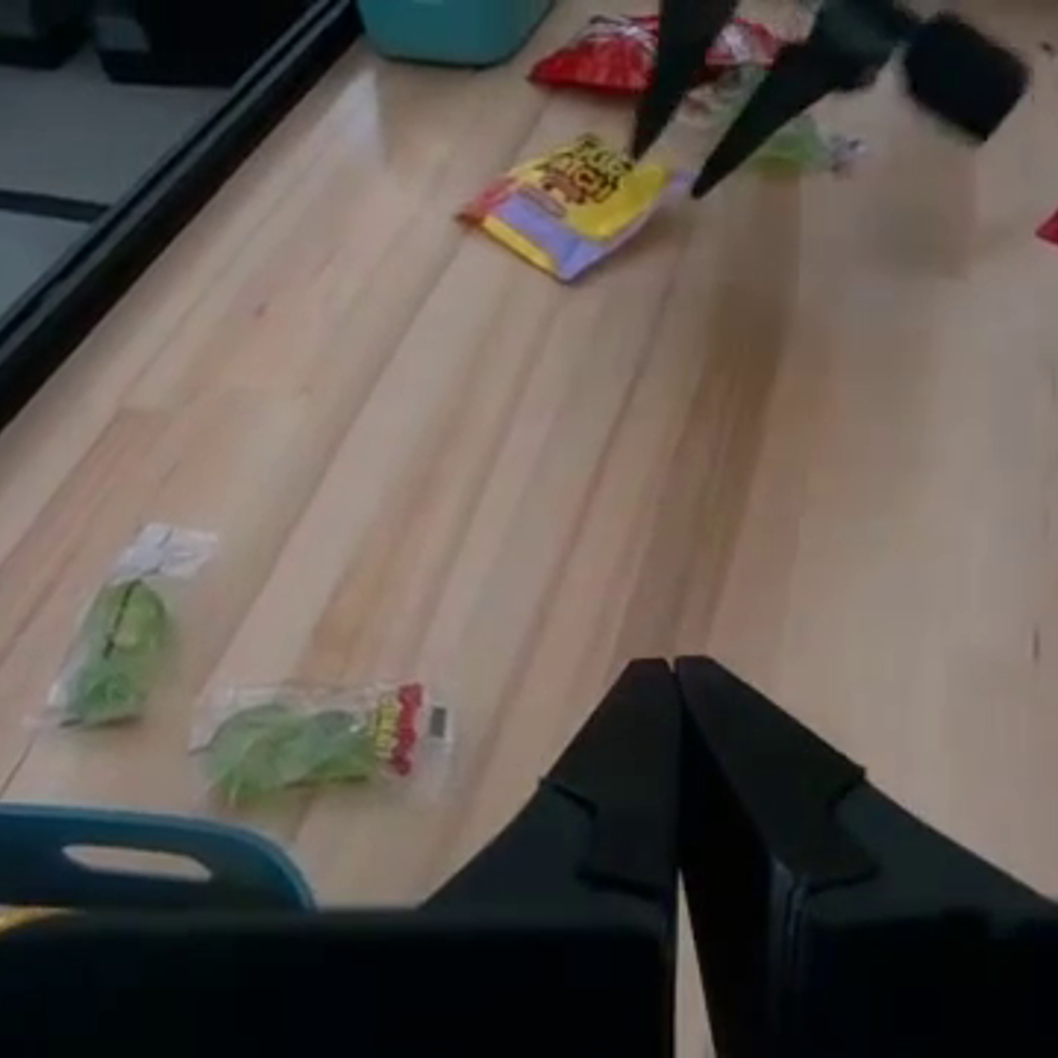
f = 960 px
The small green packet at (116,662) is approximately 1.0 inches in width.
From where the picture was taken, the yellow candy packet at (574,201) is about 16.0 inches away.
From where the picture was taken, the small green packet at (116,662) is about 11.0 inches away.
